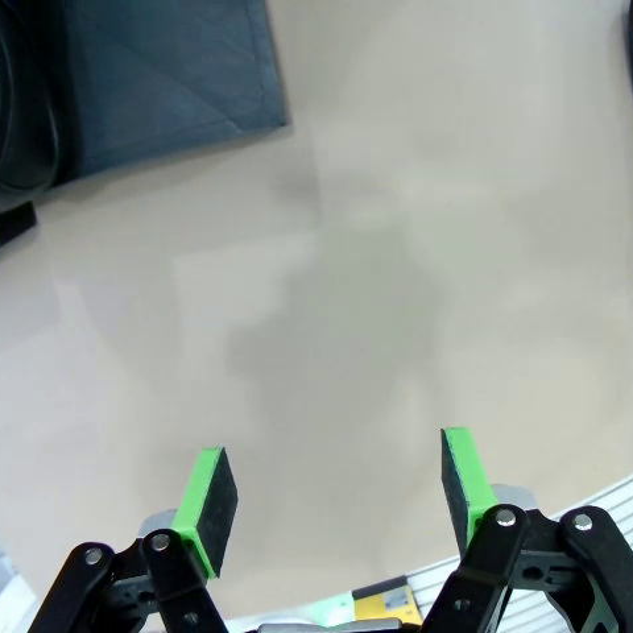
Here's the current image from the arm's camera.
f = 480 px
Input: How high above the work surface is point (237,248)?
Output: It's 0.0 centimeters up.
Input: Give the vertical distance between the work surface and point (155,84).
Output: Its height is 7.1 centimeters.
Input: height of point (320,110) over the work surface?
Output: Its height is 0.0 centimeters.
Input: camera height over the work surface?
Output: It's 34.5 centimeters up.
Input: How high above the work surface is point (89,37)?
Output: It's 7.6 centimeters up.
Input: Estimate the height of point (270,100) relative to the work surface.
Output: It's 6.5 centimeters up.
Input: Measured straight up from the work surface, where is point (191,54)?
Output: Its height is 7.4 centimeters.
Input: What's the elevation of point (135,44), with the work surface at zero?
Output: Its height is 7.5 centimeters.
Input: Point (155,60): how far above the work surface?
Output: It's 7.4 centimeters up.
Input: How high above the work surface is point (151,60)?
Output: Its height is 7.4 centimeters.
